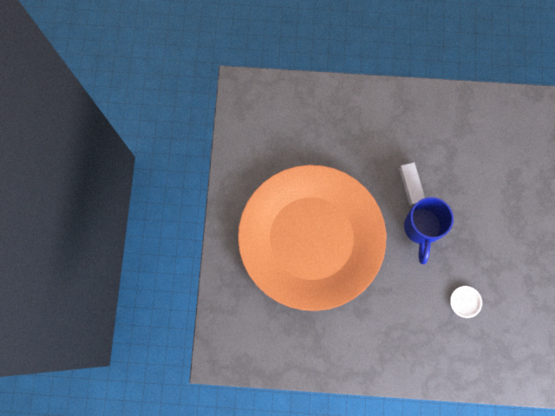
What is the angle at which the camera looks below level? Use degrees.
77°.
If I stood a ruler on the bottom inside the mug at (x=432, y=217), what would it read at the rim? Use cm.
7 cm.
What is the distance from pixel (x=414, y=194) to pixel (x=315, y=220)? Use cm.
18 cm.
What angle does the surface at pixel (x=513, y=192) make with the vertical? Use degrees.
90°.
